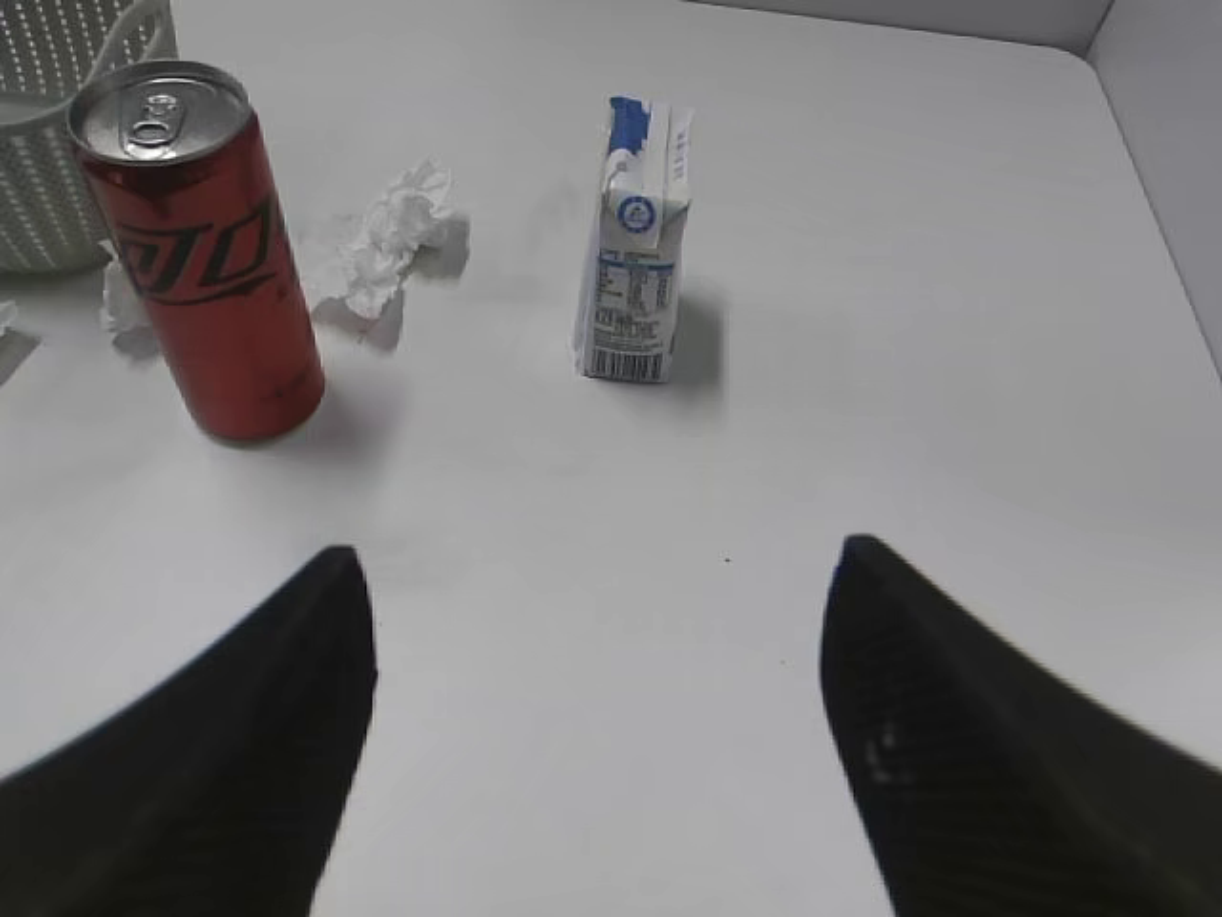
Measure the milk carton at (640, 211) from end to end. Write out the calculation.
Real span: about 11.7 cm
Endpoints: (618, 382), (655, 105)
Apparent span = sqrt((655 - 618)^2 + (382 - 105)^2) = 279 px
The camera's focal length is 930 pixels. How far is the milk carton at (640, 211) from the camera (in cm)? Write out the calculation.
Distance = focal length * real span / apparent span = 930 * 11.7 / 279 = 39.0 cm
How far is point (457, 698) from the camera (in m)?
0.33
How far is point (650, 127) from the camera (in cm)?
37.2
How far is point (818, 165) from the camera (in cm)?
53.6
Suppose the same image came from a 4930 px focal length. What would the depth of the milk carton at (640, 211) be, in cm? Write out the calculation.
Distance = focal length * real span / apparent span = 4930 * 11.7 / 279 = 206.7 cm
